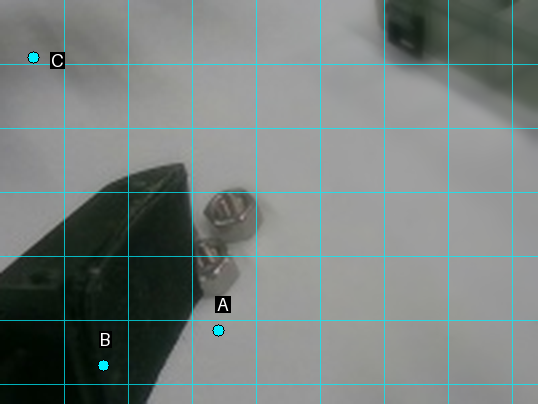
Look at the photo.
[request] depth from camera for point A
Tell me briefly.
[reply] Its depth is about 22.1 cm.
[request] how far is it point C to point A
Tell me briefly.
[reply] approx 27.8 cm
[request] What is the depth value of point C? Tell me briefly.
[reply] Depth: 42.0 cm.
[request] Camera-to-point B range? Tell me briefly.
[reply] Roughly 7.3 cm.
